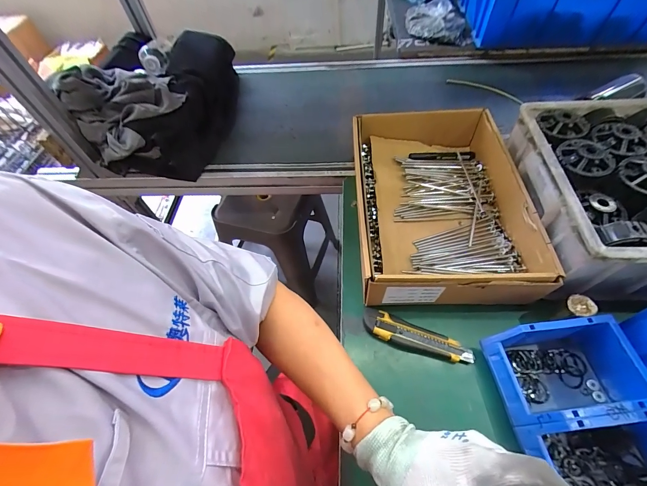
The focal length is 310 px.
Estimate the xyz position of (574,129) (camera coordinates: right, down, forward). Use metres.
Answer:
(0.385, -0.174, 0.472)

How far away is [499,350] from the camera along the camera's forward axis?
1.359 ft

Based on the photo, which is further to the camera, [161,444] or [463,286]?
[463,286]

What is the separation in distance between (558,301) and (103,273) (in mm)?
562

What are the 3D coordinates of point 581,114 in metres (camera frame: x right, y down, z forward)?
(0.428, -0.213, 0.509)

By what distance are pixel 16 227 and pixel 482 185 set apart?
0.628 m

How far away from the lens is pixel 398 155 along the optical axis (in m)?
0.612

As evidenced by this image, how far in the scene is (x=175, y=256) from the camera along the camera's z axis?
0.229 meters

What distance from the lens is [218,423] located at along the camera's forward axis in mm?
205

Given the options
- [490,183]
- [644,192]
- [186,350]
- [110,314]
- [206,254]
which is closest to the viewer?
[110,314]

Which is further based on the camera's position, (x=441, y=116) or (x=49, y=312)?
(x=441, y=116)

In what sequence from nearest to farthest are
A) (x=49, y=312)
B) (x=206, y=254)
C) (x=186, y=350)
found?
(x=49, y=312)
(x=186, y=350)
(x=206, y=254)

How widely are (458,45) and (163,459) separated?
3.941ft

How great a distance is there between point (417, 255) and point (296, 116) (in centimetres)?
60.1

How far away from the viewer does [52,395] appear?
0.143 metres

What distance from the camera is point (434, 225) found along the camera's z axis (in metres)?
0.532

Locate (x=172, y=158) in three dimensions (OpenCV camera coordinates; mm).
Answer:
(-326, -183, 666)

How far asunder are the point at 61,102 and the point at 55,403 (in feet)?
2.277

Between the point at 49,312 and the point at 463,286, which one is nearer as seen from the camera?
the point at 49,312

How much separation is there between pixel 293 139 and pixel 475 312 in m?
0.589

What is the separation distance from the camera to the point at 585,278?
16.77 inches

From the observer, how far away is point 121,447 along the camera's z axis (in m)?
0.152

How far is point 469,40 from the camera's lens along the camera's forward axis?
924 mm
